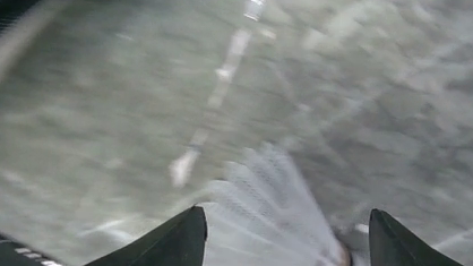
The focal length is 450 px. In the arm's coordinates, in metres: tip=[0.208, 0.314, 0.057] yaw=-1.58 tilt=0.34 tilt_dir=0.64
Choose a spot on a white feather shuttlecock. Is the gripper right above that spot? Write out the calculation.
White feather shuttlecock: pixel (273, 242)
Spot straight below the gripper: (310, 150)
Gap right in the picture: about -0.018 m
Gap up in the picture: about -0.054 m
Picture right, in the arm's axes = (cos(yaw), sin(yaw)) = (cos(-1.58), sin(-1.58)) = (-0.009, -1.000)
Picture up, in the arm's axes = (-sin(yaw), cos(yaw)) = (1.000, -0.009)
Move = gap right * picture right + gap up * picture up = -0.018 * (-0.009, -1.000) + (-0.054) * (1.000, -0.009) = (-0.054, 0.018) m
Goal = tip + move = (0.208, 0.314) + (-0.054, 0.018) = (0.154, 0.332) m
Distance to move = sqrt((-0.054)^2 + 0.018^2) = 0.057 m
Lined up (within 0.02 m)? 0.057 >= 0.02, so no
